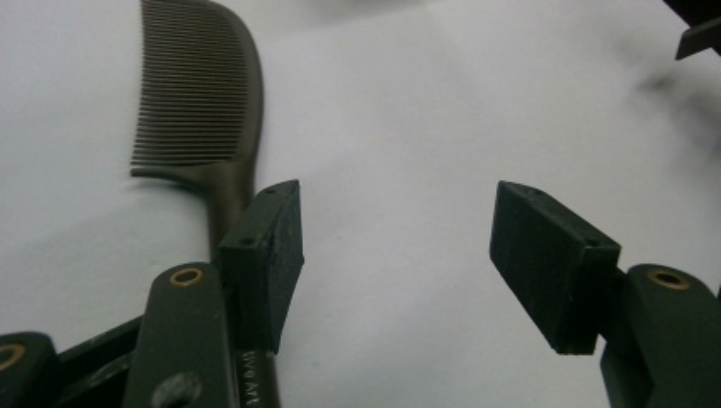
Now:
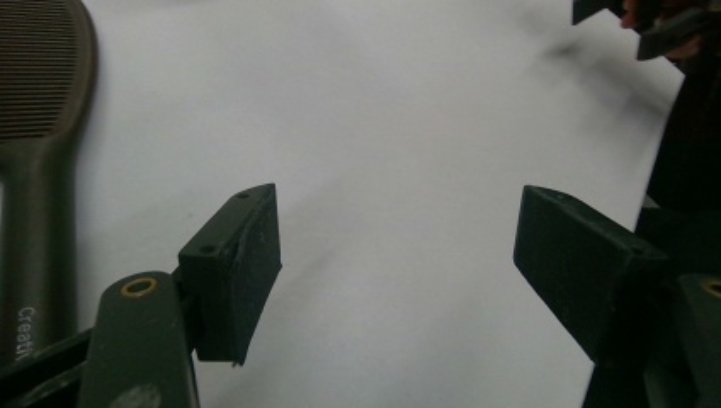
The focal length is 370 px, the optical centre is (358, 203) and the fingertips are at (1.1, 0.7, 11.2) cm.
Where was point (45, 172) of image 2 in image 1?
[236, 191]
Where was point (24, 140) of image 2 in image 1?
[219, 161]
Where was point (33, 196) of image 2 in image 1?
[232, 215]
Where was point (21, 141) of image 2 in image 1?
[217, 163]
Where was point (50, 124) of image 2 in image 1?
[234, 148]
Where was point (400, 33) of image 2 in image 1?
[505, 62]
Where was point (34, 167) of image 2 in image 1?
[229, 186]
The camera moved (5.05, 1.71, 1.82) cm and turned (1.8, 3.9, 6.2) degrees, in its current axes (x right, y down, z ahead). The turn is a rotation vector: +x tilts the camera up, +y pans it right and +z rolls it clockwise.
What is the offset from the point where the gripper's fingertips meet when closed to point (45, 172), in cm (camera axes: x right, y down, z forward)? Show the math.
In image 1: (236, 191)
Lens distortion: small
Corrected for the turn = (236, 191) rotated by (-1.8, -3.9, -6.2) degrees = (207, 217)
Shift in x = 207 - 45 = 162 px
Pixels from centre = 207 - 358 = -151 px
Depth = (focal length × move right - pixels from centre × move ahead) / shift = (370 × 5.05 - (-151) × 1.82) / 162 = (1868.5 - (-274.82)) / 162 = 2143.32 / 162 = 13.2 cm
Right of the camera = (x - centre x) × depth / focal length = (45 - 358) × 13.2 / 370 = -11.2 cm
Down from the camera = (y - centre y) × depth / focal length = (172 - 203) × 13.2 / 370 = -1.1 cm
From the fingertips = (right, down, depth) - fingertips = (-11.2, -1.1, 13.2) - (1.1, 0.7, 11.2) = (-12.3, -1.8, 2.0) cm
Would the fingertips close on that exact spot? no
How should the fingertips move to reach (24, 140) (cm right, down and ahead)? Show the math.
In image 1: (219, 161)
Lens distortion: small
Corrected for the turn = (219, 161) rotated by (-1.8, -3.9, -6.2) degrees = (187, 189)
Shift in x = 187 - 24 = 163 px
Pixels from centre = 187 - 358 = -171 px
Depth = (focal length × move right - pixels from centre × move ahead) / shift = (370 × 5.05 - (-171) × 1.82) / 163 = (1868.5 - (-311.22)) / 163 = 2179.72 / 163 = 13.4 cm
Right of the camera ≈ -12.3 cm
Down from the camera ≈ -2.3 cm
From the fingertips = (right, down, depth) - fingertips = (-12.3, -2.3, 13.4) - (1.1, 0.7, 11.2) = (-13.4, -3.0, 2.2) cm
Would the fingertips close on that exact spot? no
